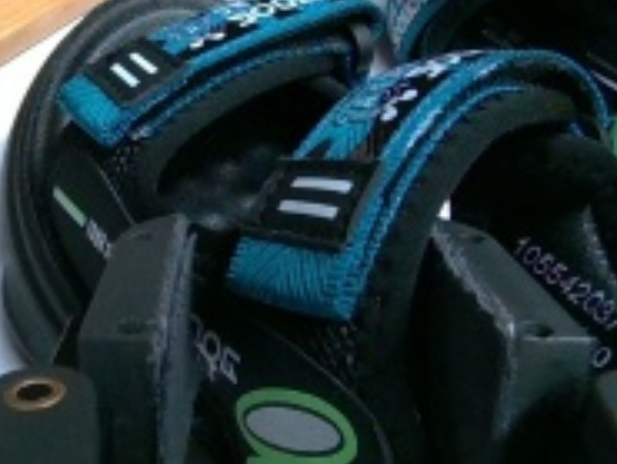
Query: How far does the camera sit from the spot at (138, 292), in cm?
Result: 8 cm.
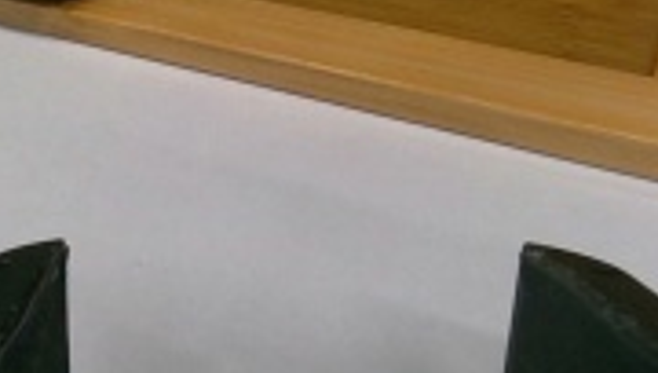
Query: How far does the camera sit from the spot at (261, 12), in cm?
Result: 20 cm.
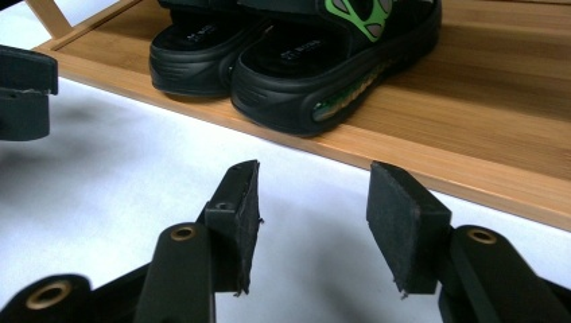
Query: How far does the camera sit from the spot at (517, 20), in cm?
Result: 22 cm.
